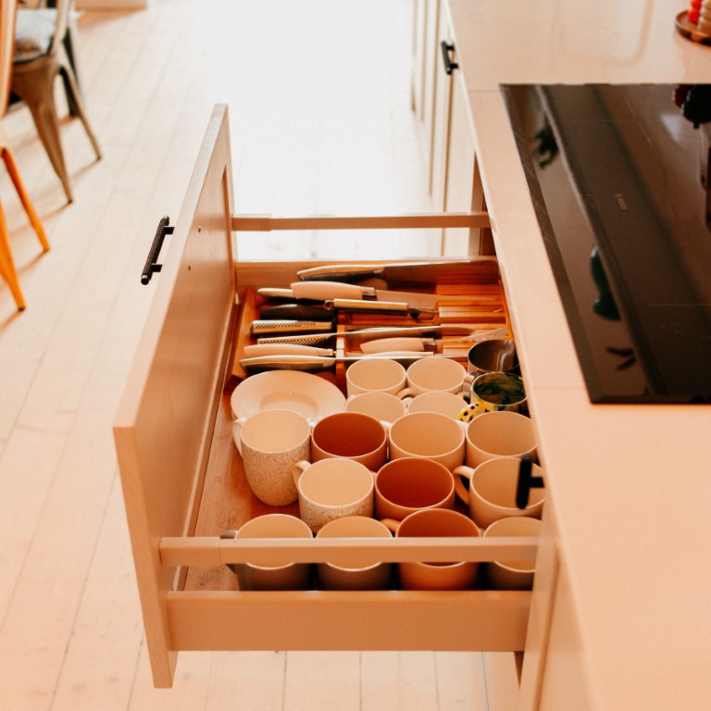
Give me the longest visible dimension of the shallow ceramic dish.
about 0.15 meters
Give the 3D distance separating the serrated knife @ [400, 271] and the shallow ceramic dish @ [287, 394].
about 0.31 meters
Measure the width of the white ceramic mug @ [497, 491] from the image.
about 0.08 meters
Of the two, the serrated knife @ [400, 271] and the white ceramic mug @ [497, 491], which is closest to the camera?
the white ceramic mug
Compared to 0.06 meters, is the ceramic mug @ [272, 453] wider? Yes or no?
yes
